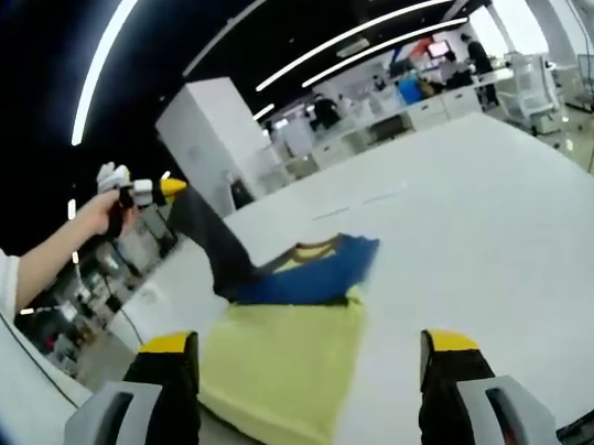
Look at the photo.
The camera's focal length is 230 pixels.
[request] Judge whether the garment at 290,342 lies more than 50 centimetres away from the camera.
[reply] no
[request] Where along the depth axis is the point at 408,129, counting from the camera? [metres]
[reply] 2.917 metres
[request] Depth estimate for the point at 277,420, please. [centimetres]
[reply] 20.9 centimetres
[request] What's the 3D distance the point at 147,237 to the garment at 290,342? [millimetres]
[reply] 6635 millimetres
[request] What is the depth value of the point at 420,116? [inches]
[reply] 76.1 inches
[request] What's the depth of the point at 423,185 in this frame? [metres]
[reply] 0.512 metres
